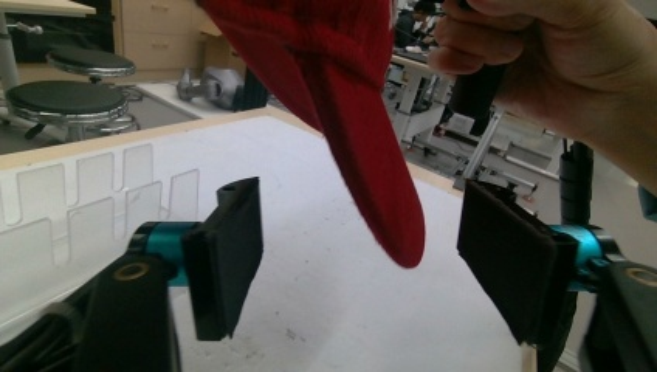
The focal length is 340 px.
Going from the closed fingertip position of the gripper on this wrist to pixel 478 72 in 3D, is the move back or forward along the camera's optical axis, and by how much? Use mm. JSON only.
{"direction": "forward", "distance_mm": 74}

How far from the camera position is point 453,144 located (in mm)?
2891

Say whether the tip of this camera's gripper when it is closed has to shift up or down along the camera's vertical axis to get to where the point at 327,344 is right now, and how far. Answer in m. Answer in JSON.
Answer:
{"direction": "down", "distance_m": 0.112}

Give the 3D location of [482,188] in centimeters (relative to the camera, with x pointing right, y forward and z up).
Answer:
(4.4, 9.6, -0.1)

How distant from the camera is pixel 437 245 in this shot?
40.5 cm

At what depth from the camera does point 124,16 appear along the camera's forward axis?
2410 millimetres

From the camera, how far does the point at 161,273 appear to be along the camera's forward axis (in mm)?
64

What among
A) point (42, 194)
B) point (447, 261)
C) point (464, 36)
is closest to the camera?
point (464, 36)

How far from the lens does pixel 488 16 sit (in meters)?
0.165

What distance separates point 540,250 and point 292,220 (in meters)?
0.323

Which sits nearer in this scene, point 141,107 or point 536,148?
point 141,107

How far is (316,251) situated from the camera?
0.344 meters

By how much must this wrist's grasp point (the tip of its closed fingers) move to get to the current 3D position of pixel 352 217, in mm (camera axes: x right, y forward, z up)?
(20, 303, -32)

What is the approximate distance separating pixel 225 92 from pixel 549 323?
2.559 metres

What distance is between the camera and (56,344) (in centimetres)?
5.6

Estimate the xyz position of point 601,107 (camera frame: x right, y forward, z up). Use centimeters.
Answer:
(14.2, 17.3, 4.1)

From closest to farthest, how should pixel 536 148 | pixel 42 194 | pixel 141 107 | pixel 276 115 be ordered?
pixel 42 194
pixel 276 115
pixel 141 107
pixel 536 148

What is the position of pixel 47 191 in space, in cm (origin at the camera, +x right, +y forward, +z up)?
(-21.7, 25.7, -0.4)

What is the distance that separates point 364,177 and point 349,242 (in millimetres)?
291

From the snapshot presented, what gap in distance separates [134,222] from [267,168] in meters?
0.236

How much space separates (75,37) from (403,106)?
86.37 inches

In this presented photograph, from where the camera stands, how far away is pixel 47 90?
1.110m

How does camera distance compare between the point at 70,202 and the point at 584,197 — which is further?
the point at 70,202

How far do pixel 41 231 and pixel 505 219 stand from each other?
252mm

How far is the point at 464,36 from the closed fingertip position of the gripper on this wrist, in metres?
0.124

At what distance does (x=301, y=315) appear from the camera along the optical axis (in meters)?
0.271

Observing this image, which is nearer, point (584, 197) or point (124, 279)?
point (124, 279)
